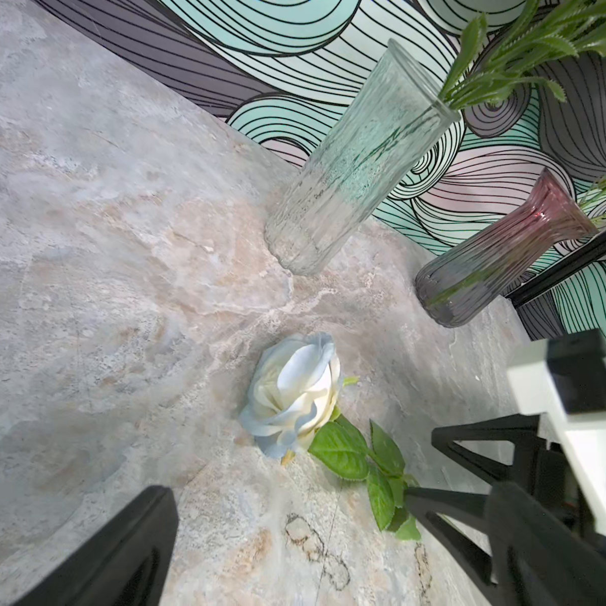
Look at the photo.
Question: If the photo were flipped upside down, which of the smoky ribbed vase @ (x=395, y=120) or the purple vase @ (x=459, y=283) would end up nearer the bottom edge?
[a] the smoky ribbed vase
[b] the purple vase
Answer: a

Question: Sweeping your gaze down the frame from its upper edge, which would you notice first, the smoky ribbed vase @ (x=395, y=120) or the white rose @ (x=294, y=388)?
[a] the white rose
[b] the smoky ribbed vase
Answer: b

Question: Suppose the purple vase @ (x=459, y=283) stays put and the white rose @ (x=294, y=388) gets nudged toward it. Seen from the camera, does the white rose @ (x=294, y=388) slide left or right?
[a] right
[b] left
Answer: a

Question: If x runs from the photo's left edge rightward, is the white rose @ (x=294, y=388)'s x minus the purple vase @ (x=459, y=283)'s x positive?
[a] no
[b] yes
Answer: a

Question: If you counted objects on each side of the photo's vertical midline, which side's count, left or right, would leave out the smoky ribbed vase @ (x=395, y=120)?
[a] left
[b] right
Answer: a

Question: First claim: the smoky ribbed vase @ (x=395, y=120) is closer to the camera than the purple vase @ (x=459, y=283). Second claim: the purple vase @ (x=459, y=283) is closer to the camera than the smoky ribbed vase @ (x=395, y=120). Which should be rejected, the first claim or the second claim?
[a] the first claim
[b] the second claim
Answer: b

